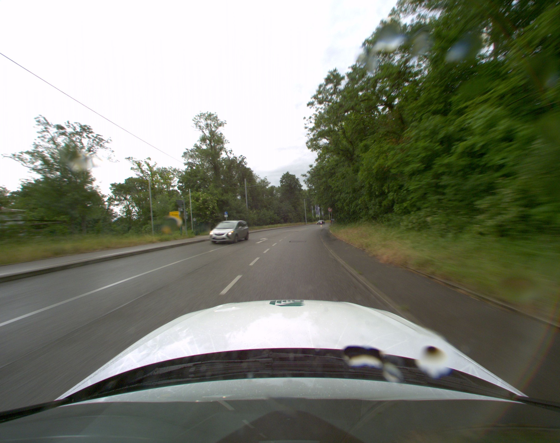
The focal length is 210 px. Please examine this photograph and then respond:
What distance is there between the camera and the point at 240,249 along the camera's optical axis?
11.6 metres

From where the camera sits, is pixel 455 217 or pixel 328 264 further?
pixel 328 264

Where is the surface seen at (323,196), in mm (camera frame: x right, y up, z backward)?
(5086, 2967, -27122)

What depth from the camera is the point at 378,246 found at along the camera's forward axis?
740 cm

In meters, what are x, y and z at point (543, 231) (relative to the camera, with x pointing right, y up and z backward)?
(5.11, -0.21, -4.13)

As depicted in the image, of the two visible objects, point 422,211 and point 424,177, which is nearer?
point 424,177

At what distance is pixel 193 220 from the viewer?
96.4 feet

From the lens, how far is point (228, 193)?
39.4 m

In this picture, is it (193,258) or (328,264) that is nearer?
(328,264)

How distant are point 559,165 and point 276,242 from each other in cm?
1273

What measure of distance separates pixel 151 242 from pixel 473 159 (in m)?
18.2

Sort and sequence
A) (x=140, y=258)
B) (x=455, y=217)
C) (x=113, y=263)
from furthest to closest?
(x=140, y=258) > (x=113, y=263) > (x=455, y=217)

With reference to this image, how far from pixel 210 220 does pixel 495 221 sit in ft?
97.0

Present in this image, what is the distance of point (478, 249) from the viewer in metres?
4.61

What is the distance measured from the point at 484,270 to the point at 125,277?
322 inches

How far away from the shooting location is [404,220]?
904cm

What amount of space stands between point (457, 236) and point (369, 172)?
4964 mm

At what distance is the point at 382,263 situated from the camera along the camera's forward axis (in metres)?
6.42

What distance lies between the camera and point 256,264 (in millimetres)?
7447

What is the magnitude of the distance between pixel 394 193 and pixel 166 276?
980 cm

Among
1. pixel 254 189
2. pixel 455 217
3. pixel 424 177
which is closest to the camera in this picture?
pixel 455 217

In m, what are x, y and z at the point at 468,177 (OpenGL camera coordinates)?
(5.13, 1.16, -5.81)

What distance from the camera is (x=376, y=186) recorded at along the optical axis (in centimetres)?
1158
